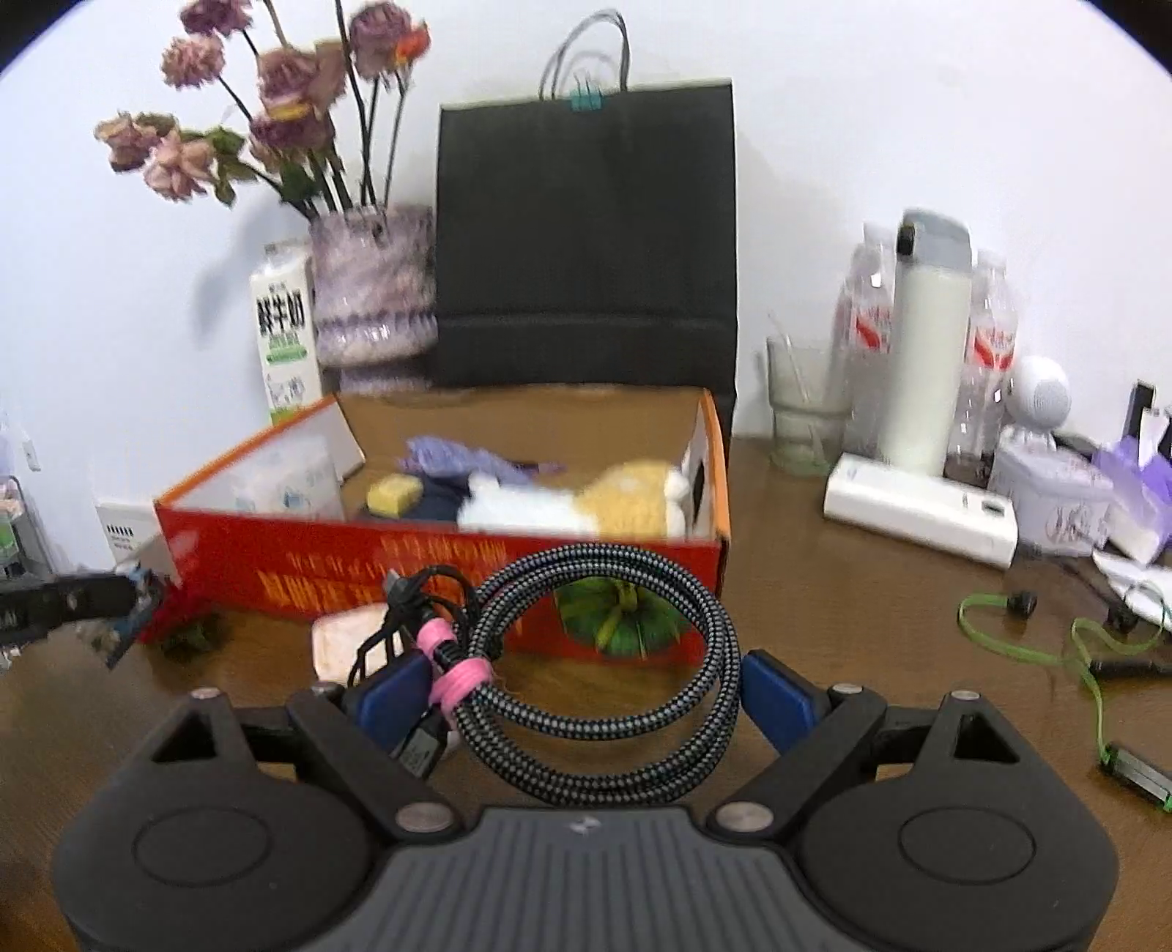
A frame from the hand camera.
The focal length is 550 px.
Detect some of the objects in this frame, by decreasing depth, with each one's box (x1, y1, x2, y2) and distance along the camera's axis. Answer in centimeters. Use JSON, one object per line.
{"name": "clear plastic water bottle", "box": [949, 250, 1018, 459], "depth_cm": 44.7}
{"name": "purple flower vase", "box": [311, 205, 437, 394], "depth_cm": 44.1}
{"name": "clear plastic water bottle", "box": [836, 223, 895, 456], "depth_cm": 42.4}
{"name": "glass cup", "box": [766, 335, 851, 475], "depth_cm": 41.0}
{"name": "black paper bag", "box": [434, 83, 737, 433], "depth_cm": 39.4}
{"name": "white power bank", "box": [823, 455, 1017, 568], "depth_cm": 32.0}
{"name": "white thermos bottle", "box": [878, 209, 972, 476], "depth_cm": 31.4}
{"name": "orange and white plush toy", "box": [457, 461, 689, 540], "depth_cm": 26.8}
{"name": "red cardboard box", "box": [155, 387, 730, 658], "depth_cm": 25.1}

